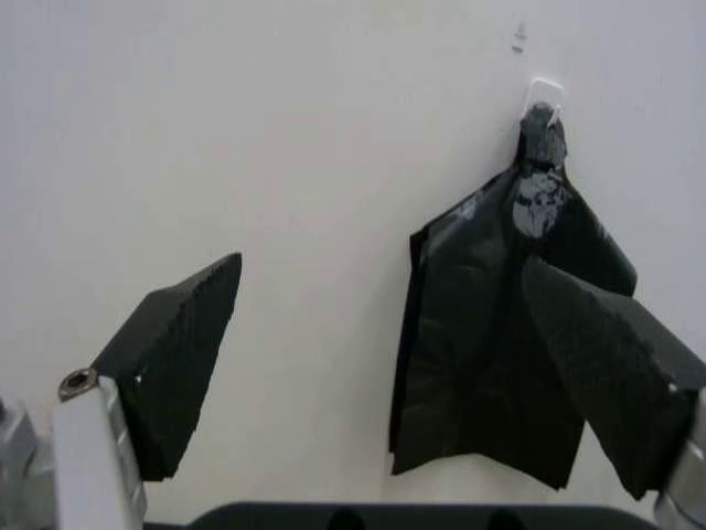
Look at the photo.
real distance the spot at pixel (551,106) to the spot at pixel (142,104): 0.538m.
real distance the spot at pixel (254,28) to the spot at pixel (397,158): 0.219m.
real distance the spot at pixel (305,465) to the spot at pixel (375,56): 0.459m.
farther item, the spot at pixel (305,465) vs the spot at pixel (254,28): The spot at pixel (305,465).
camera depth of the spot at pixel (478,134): 0.494m.
